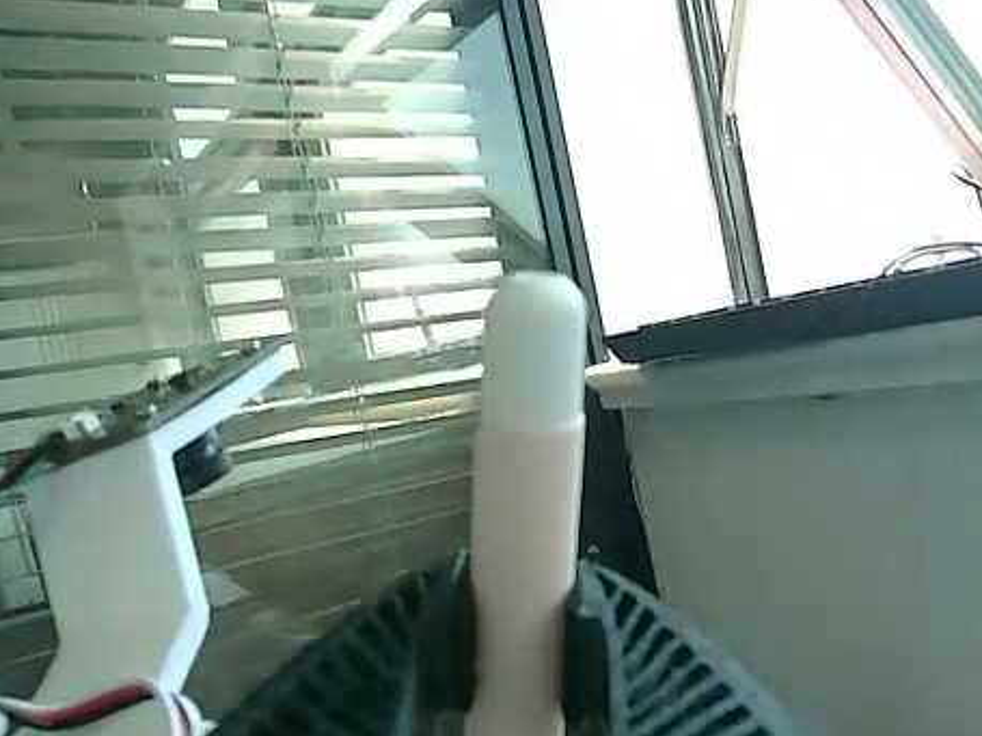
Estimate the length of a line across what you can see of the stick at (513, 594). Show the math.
Real span ≈ 1.1 cm
Endpoints: (474, 592), (567, 597)
Span in the image = √((567 - 474)² + (597 - 592)²) = 93 px
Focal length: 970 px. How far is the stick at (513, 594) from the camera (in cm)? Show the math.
Depth = focal length · real span / span in the image = 970 · 1.1 / 93 = 11.5 cm
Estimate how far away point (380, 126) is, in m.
0.712
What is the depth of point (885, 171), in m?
0.951
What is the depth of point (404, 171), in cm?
72.1
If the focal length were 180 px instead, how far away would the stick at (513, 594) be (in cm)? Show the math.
Depth = focal length · real span / span in the image = 180 · 1.1 / 93 = 2.1 cm
